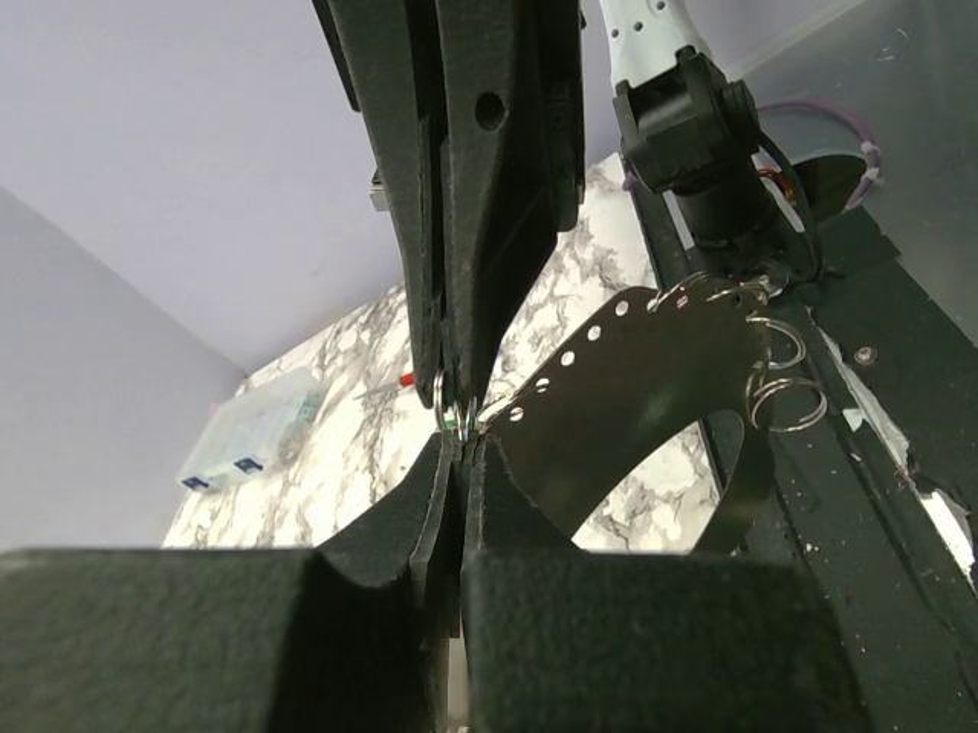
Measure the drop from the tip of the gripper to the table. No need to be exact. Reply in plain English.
The fingertips are 23 cm off the table.

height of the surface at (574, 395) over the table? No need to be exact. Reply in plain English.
Relative to the table, the height of the surface at (574, 395) is 21 cm.

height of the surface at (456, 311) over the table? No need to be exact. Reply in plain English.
Measured up from the table, the surface at (456, 311) is at 25 cm.

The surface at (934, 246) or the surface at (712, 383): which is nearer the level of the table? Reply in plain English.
The one that's lower is the surface at (934, 246).

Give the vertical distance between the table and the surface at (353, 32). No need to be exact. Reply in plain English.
Measured up from the table, the surface at (353, 32) is at 31 cm.

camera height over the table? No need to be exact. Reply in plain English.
The lens's height over the table is 32 cm.

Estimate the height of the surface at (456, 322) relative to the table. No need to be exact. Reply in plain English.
The surface at (456, 322) is 24 cm above the table.

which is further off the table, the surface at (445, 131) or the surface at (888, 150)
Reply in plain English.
Of the surface at (445, 131) and the surface at (888, 150), the surface at (445, 131) is higher.

